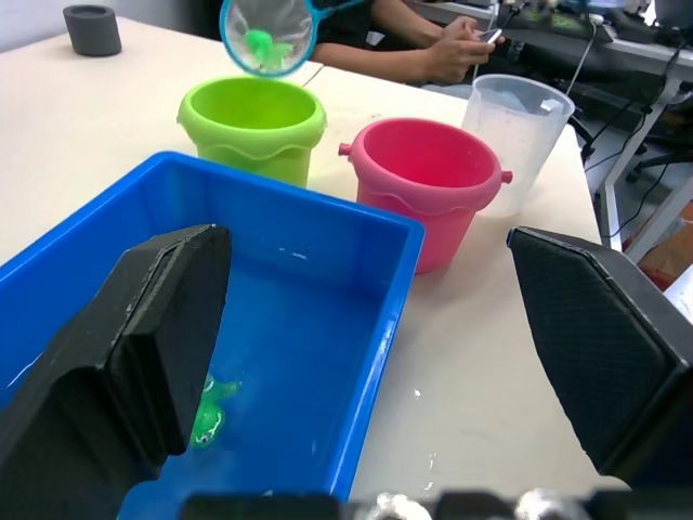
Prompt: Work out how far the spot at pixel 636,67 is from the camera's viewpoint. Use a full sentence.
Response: In this image, the depth of the spot at pixel 636,67 is roughly 91.5 centimeters.

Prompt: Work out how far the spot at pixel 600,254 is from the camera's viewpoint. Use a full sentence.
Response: In this image, the depth of the spot at pixel 600,254 is roughly 7.3 centimeters.

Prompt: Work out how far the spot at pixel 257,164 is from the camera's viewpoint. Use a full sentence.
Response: In this image, the depth of the spot at pixel 257,164 is roughly 32.5 centimeters.

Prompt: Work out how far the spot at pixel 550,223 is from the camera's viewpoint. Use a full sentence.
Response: In this image, the depth of the spot at pixel 550,223 is roughly 43.4 centimeters.

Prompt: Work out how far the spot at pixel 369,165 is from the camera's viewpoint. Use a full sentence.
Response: In this image, the depth of the spot at pixel 369,165 is roughly 30.0 centimeters.

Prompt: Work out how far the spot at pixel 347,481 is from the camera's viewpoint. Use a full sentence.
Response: In this image, the depth of the spot at pixel 347,481 is roughly 15.7 centimeters.

